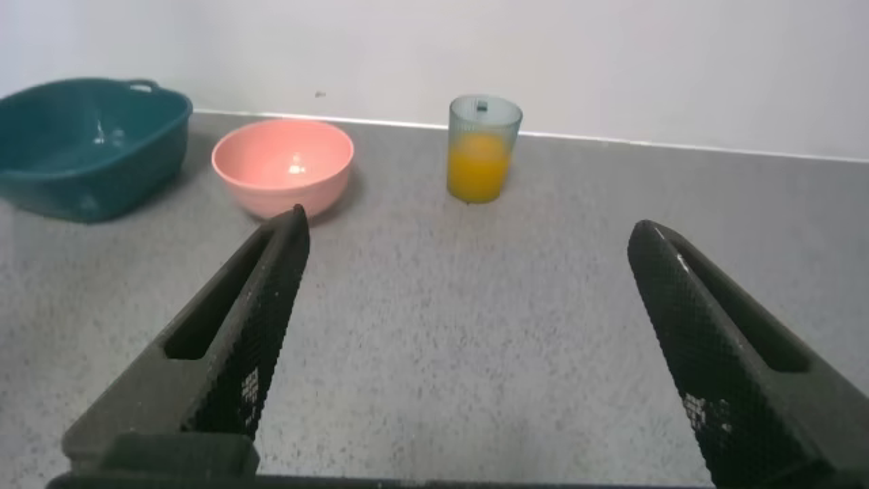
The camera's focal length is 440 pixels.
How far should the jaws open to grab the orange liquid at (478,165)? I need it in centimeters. 7 centimeters or so.
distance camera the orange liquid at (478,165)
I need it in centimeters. The orange liquid at (478,165) sits about 51 centimeters away.
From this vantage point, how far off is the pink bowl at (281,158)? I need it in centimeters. It's about 54 centimeters away.
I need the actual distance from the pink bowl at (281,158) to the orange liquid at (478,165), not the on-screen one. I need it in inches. Looks like 9 inches.
